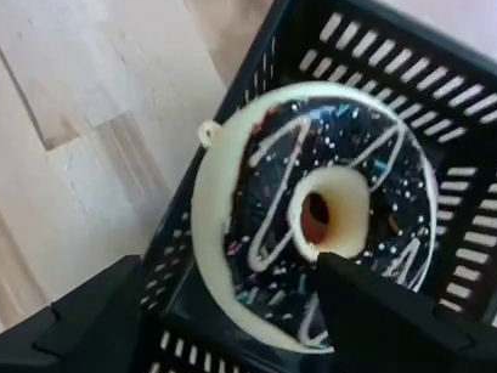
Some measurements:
Which way and how far, on each of its three axes, should the hand travel to reach the black slotted basket located at (x=472, y=126)? Round it. Reply in plain English. The arm brings its fingertips to the black slotted basket located at (x=472, y=126) by translating the gripper 10cm right, 3cm up and 6cm forward.
Which way and how far, on each of its three axes, should the hand travel to reach the chocolate-iced donut located at (x=312, y=224)? Round it. Reply in plain English. The arm brings its fingertips to the chocolate-iced donut located at (x=312, y=224) by translating the gripper 3cm right, 0cm up and 3cm forward.
